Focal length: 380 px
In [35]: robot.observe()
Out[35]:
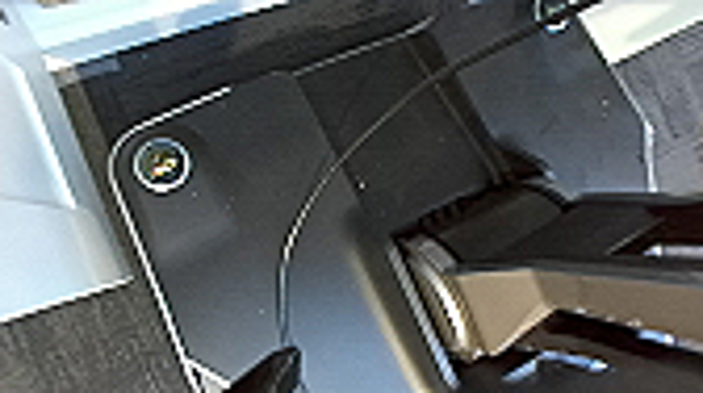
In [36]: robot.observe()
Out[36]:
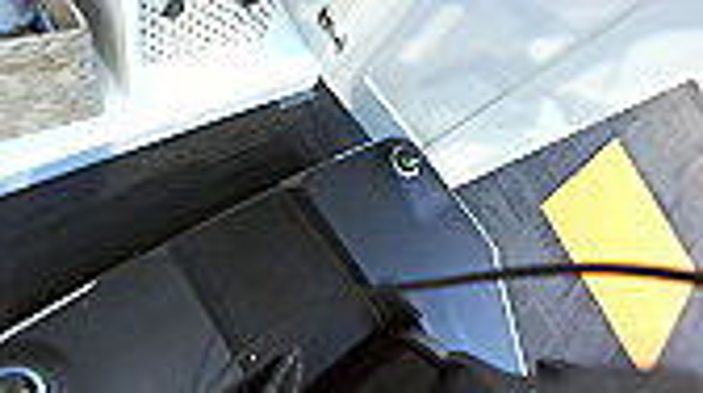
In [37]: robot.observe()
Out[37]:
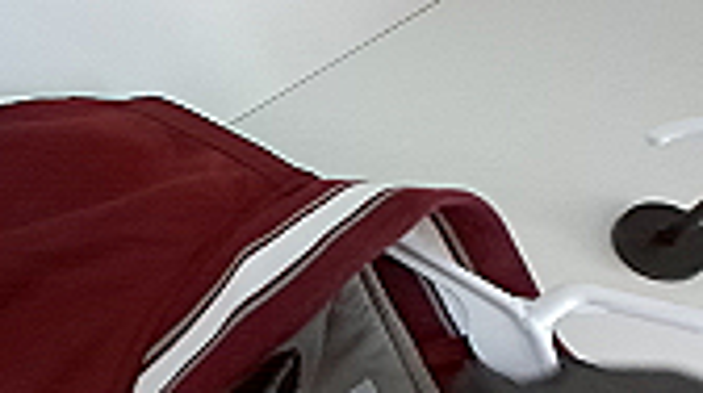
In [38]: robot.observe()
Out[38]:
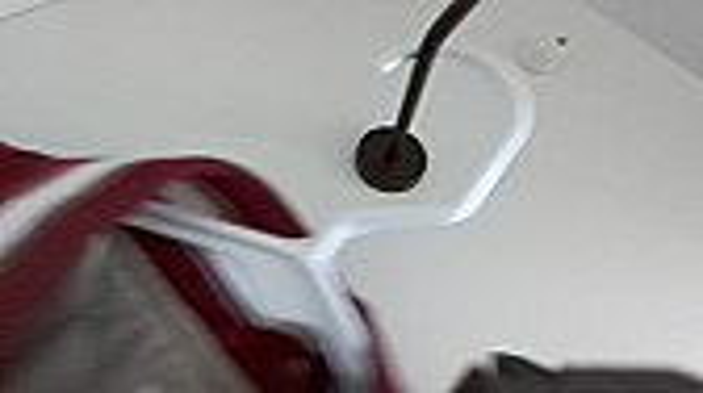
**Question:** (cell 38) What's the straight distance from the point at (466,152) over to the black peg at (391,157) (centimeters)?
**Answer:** 5.4

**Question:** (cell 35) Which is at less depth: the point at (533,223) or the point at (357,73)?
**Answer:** point at (533,223)

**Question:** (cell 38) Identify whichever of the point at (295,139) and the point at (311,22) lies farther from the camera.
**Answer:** point at (311,22)

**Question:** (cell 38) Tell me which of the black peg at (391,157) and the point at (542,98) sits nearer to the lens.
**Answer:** black peg at (391,157)

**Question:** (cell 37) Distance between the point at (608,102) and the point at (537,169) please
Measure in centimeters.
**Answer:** 7.2

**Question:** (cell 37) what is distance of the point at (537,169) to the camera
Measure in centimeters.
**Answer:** 23.6

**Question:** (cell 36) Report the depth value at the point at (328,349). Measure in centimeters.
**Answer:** 47.8

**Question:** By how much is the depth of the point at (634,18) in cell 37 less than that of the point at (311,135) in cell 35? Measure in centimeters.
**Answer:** 15.5

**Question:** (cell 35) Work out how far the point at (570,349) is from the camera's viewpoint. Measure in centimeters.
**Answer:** 25.0

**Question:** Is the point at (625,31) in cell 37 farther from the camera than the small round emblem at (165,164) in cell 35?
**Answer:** no

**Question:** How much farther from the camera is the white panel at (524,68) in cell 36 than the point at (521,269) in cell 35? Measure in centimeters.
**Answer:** 29.7

